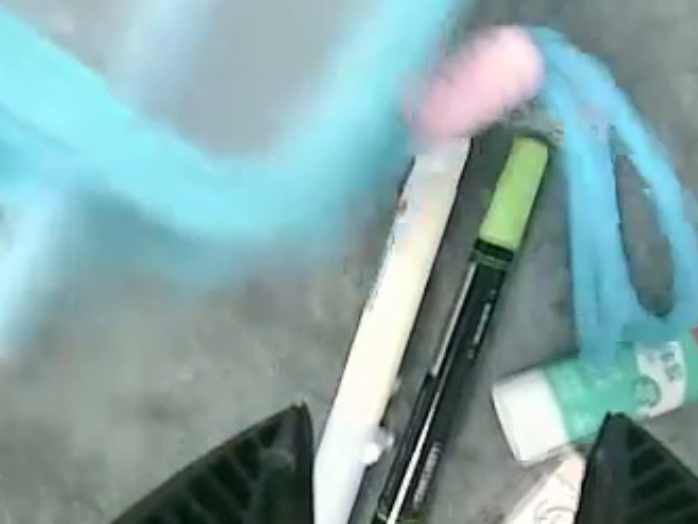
Q: What's the camera depth reading for the blue strap at (616, 217) in cm? Return JSON.
A: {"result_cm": 23.3}
Q: How much greater is the camera distance to the white pen at (361, 418) than to the spot at pixel (272, 482) in cm? Return JSON.
A: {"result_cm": 11.0}
Q: Can you tell how far the green pen at (448, 418) is from the camera in cm? Return JSON.
A: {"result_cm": 23.3}
Q: For this image, is the glue stick at (662, 368) less than 50 centimetres away from the camera? Return JSON.
A: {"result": true}
Q: The spot at pixel (465, 459) is how far from the camera in cm? Return JSON.
A: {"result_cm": 23.9}
Q: Estimate the distance that separates the blue strap at (616, 217) and the green pen at (448, 418). Use cm. Return JSON.
A: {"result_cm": 6.5}
Q: From this vantage point, how far off is the spot at pixel (425, 172) in cm? Return JSON.
A: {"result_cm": 22.8}
